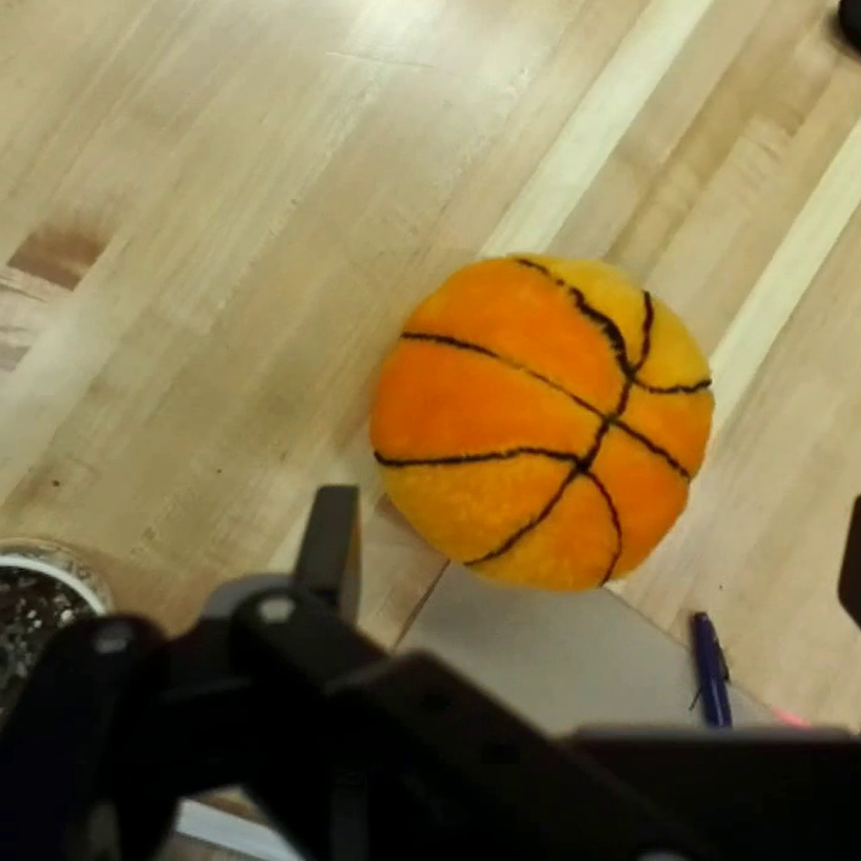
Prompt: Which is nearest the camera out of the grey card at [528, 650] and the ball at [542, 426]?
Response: the ball

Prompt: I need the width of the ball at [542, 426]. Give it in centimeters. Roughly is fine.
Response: 13 cm

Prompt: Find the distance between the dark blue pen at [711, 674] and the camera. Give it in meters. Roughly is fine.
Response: 0.44 m

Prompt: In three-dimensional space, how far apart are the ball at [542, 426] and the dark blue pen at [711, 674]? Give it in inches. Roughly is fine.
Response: 8 in

